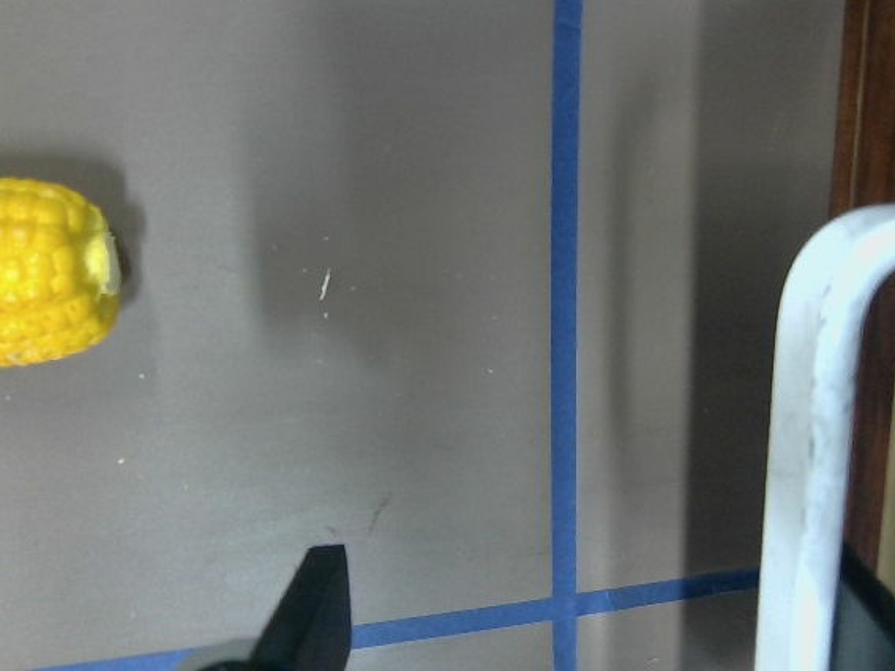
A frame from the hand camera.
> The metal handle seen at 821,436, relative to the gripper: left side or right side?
That's right.
